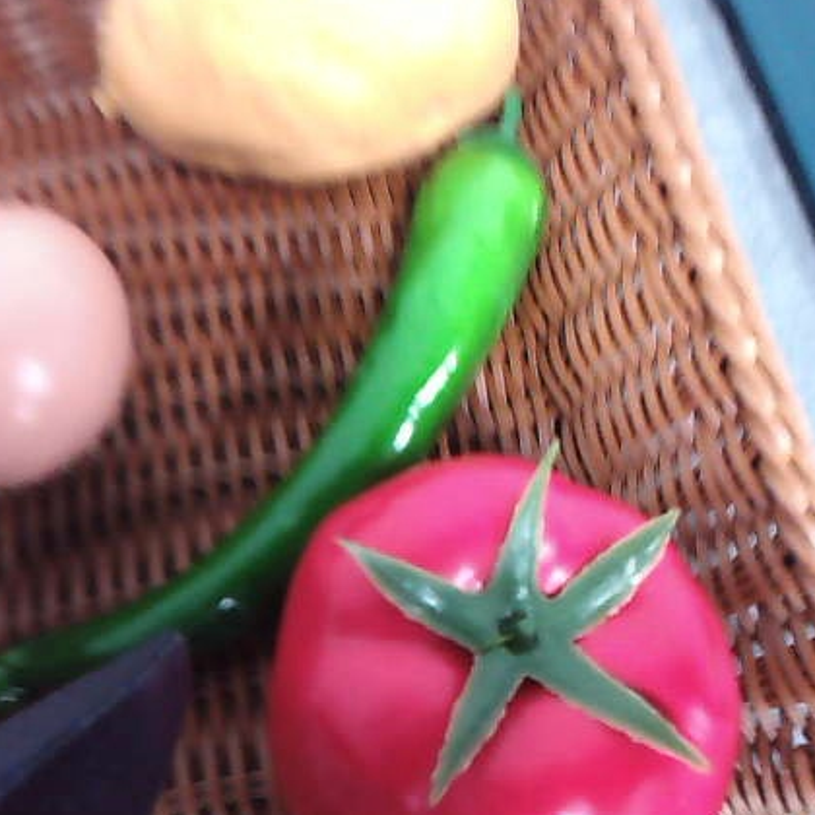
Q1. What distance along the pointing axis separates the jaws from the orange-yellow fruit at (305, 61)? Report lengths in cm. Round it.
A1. 9

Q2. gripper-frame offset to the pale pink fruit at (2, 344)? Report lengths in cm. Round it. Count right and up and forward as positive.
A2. [-10, 3, 6]

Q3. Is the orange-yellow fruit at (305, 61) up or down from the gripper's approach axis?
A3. up

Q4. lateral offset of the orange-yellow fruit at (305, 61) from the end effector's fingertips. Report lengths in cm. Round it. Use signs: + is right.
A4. -4

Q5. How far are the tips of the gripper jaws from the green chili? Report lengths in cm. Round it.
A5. 8

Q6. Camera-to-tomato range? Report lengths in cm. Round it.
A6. 13

